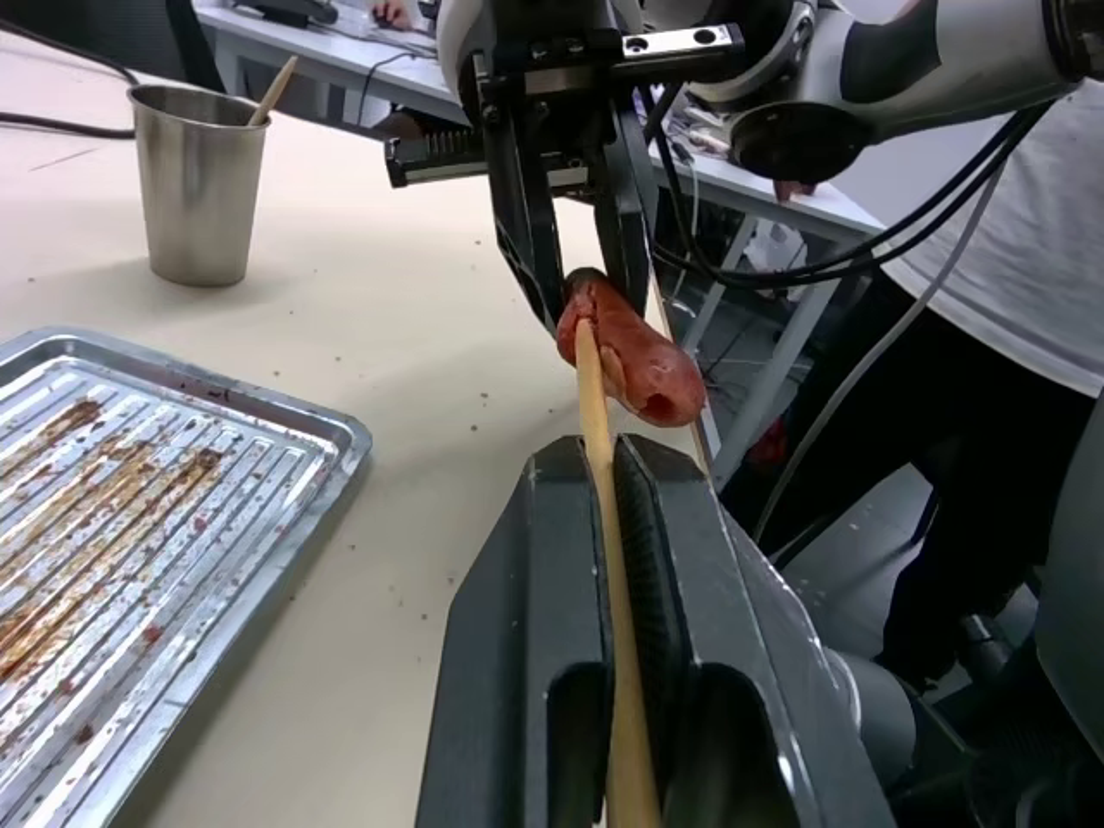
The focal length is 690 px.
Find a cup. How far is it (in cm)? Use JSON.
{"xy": [197, 145], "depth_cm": 31.5}
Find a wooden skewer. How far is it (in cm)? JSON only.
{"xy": [630, 780], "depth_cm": 6.4}
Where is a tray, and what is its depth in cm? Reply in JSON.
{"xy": [169, 490], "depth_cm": 22.4}
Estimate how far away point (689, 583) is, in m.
0.06
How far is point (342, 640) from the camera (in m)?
0.20
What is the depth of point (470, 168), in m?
0.23
